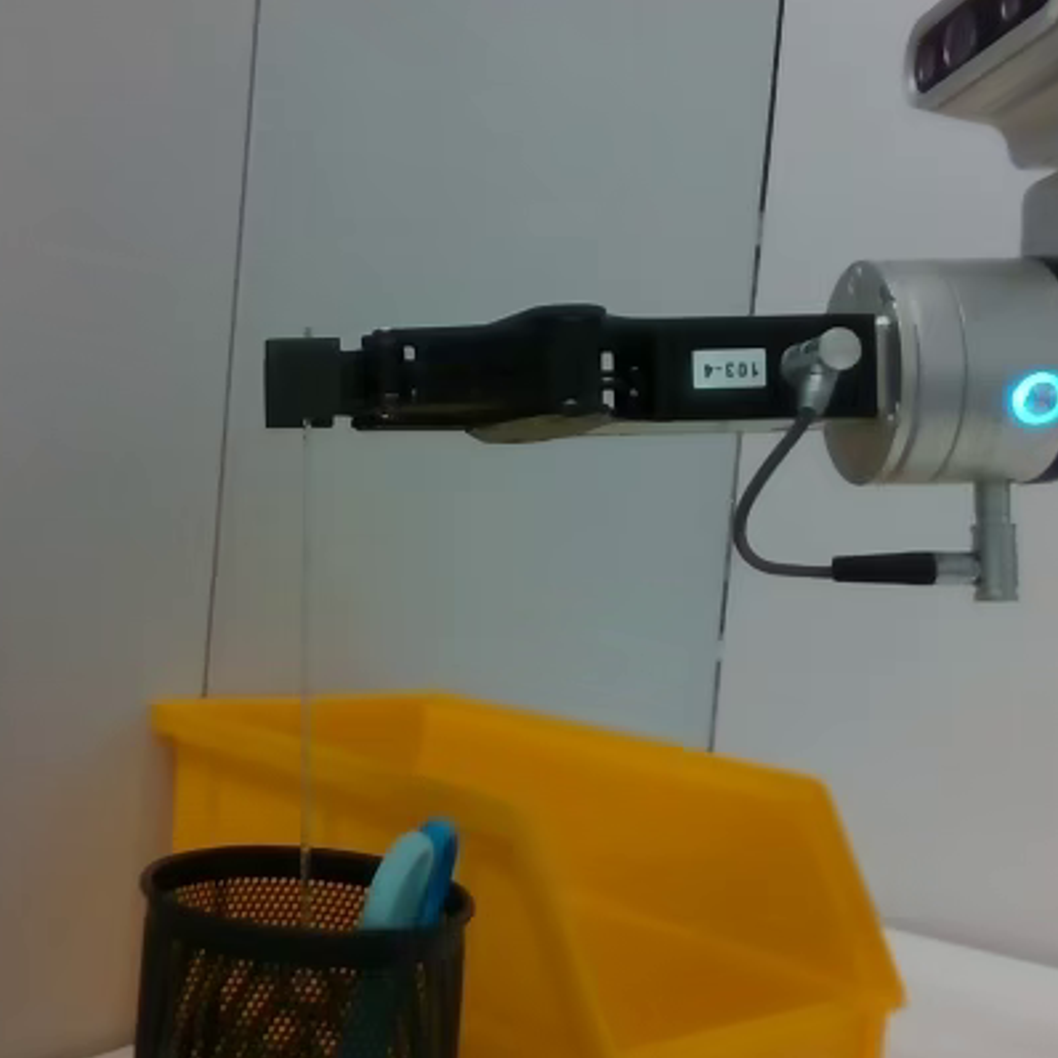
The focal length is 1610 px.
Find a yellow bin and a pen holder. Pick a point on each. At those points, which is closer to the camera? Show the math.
Yellow bin: pixel (681, 979), depth ≈ 54.9 cm
Pen holder: pixel (299, 1032), depth ≈ 36.4 cm
Compare the depths: 36.4 < 54.9
Closer: pen holder
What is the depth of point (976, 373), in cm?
36.7
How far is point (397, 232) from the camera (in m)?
0.653
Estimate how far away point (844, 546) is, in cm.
85.9
